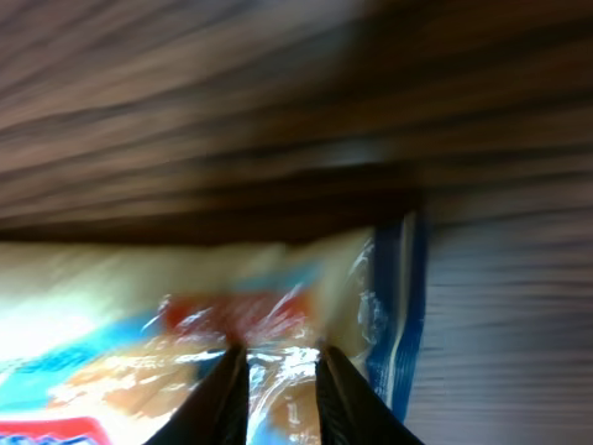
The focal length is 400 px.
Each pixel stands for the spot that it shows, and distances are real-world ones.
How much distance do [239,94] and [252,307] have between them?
0.158ft

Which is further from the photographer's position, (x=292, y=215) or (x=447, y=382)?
(x=447, y=382)

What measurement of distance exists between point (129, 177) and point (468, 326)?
0.085 meters

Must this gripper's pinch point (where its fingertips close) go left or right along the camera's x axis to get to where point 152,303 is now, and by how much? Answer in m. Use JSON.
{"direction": "left", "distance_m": 0.032}

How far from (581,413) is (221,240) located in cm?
10.4

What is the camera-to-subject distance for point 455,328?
9.7 cm

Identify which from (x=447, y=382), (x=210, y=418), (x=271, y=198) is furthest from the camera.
(x=447, y=382)

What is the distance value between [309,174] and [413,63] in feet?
0.088

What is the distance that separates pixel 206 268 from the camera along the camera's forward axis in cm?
9.4

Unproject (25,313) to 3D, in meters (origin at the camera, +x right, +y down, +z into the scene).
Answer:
(-0.074, 0.025, 0.106)

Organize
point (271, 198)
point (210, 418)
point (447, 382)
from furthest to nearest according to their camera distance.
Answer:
point (447, 382) > point (271, 198) > point (210, 418)

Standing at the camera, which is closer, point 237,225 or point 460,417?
point 237,225

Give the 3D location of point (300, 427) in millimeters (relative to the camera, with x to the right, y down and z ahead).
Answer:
(1, 53, 105)

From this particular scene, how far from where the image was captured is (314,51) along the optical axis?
0.209ft

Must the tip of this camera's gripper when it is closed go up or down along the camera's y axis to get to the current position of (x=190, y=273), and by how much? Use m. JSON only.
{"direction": "up", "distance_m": 0.022}

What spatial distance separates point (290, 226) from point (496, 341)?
57 mm

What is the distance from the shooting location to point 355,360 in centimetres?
9.5

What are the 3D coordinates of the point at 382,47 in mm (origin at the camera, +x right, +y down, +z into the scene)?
(13, -27, 61)

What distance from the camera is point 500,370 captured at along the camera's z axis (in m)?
0.103

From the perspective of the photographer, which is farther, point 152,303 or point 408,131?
point 152,303

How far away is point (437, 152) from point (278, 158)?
29 millimetres

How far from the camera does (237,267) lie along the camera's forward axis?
0.092 meters

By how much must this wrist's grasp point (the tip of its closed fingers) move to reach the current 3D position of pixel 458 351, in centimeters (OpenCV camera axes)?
(4.4, -0.2, 0.7)

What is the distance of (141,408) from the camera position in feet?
0.372

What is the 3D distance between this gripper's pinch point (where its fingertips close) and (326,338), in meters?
0.013

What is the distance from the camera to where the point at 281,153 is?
0.250ft

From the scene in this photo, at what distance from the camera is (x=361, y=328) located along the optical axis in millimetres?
91
